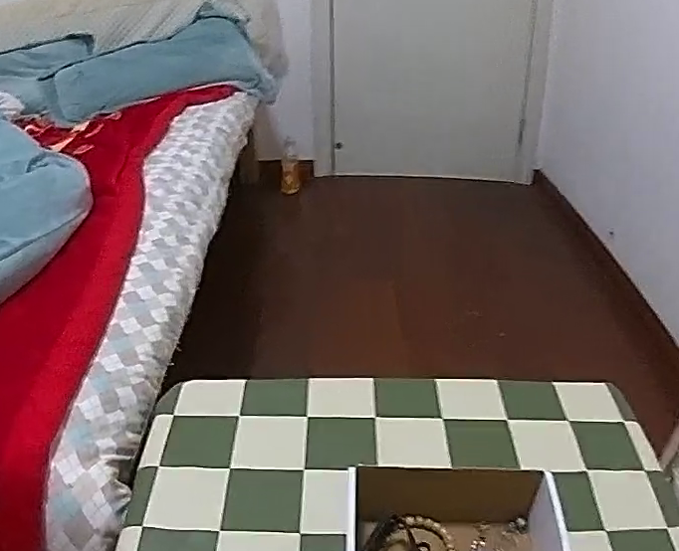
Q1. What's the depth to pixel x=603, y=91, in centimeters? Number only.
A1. 191.5

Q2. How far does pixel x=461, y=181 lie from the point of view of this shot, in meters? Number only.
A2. 2.632

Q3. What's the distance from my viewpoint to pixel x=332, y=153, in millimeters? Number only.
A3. 2573

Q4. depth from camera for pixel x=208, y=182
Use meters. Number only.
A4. 1.354

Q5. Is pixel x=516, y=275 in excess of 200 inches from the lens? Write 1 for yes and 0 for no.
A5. 0

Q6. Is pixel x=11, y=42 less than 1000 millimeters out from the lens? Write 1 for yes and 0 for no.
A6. 0

